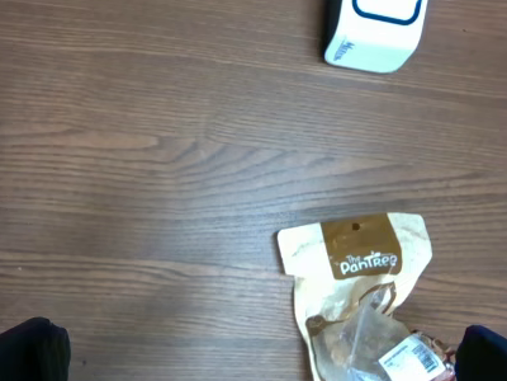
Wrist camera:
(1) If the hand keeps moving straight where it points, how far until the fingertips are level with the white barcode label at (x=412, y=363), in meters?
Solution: 0.20 m
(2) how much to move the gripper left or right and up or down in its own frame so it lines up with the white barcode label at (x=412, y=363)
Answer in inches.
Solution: 5 in to the right and 9 in down
